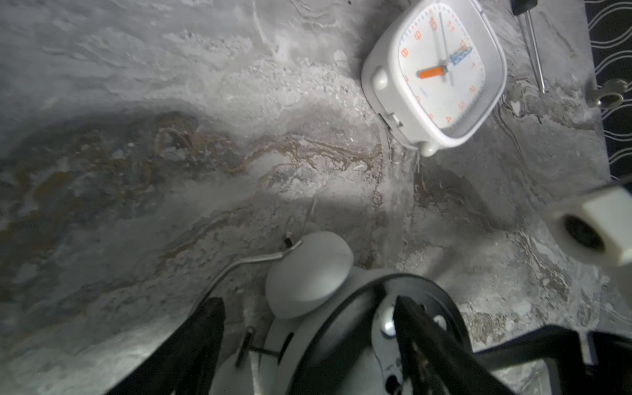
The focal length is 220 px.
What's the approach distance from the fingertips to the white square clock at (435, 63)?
11.4 cm
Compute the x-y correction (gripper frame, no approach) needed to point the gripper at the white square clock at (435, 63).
8.8 cm to the right; 9.1 cm up
